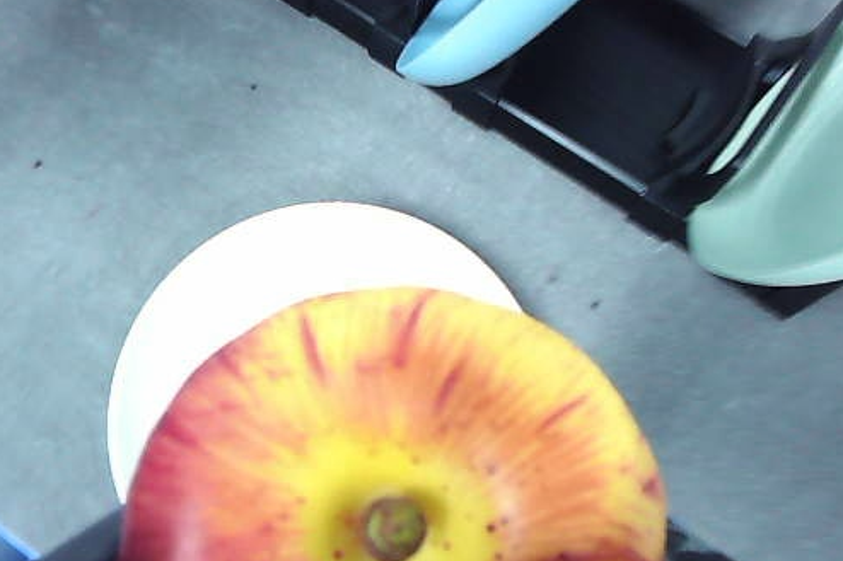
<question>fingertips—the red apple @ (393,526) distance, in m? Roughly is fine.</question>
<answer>0.05</answer>
